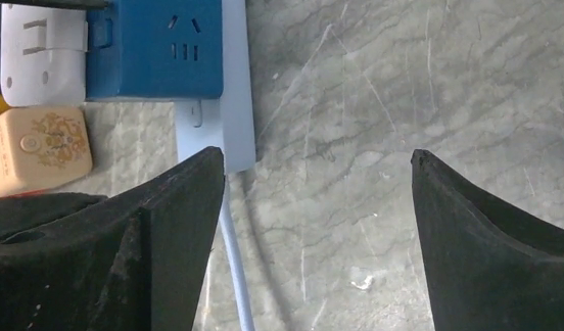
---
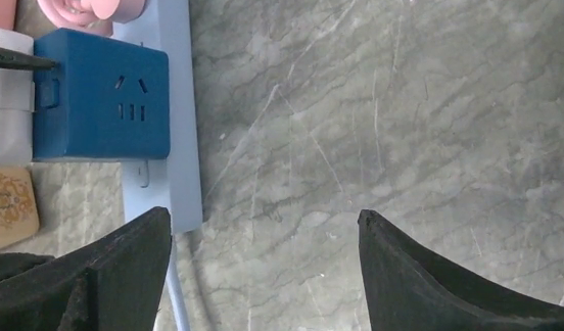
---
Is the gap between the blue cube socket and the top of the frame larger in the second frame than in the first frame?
yes
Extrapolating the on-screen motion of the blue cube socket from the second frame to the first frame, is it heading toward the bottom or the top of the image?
the top
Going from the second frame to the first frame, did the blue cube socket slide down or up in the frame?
up
